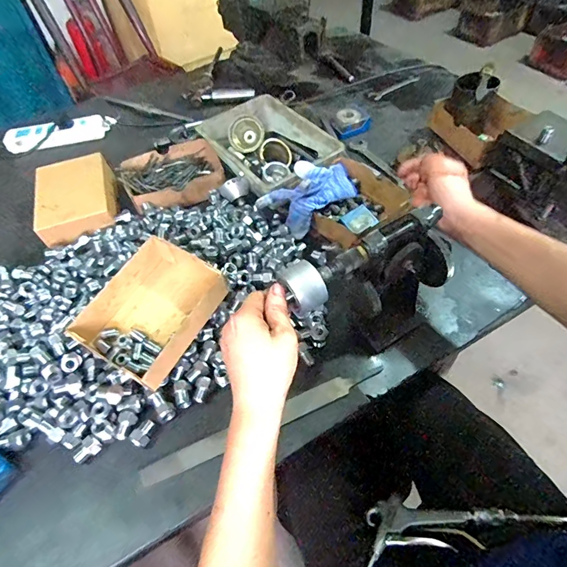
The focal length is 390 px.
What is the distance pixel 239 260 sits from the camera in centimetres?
56.1

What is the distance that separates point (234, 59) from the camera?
1031mm

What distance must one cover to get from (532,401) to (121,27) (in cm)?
233.0

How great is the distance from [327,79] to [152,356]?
2.681 ft

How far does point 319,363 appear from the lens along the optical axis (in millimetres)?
488

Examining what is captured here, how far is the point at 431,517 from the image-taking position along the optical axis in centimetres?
49.6

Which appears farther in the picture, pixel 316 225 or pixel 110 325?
pixel 316 225

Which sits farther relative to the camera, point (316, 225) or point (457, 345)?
point (316, 225)

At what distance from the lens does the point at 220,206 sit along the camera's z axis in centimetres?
68.2

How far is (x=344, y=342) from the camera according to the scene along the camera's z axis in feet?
1.65

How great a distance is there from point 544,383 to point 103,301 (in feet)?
3.71

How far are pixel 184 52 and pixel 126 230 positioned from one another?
5.930ft

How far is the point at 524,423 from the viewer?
1037mm

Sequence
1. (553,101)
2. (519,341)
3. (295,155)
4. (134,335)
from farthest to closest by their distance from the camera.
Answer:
(553,101), (519,341), (295,155), (134,335)

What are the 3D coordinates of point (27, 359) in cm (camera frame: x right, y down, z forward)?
(-32.4, 9.6, 48.7)

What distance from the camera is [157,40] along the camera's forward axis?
192.3 centimetres

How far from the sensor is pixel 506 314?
1.778ft

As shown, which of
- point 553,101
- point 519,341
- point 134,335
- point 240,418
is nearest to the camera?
point 240,418

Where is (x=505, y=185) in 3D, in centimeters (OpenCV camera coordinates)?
(37.5, -16.6, 65.1)

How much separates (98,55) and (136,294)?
5.611 ft

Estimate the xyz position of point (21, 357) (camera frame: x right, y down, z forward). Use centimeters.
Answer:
(-32.9, 9.3, 48.4)

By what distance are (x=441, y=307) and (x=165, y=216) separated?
45.0cm

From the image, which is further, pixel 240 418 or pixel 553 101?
pixel 553 101
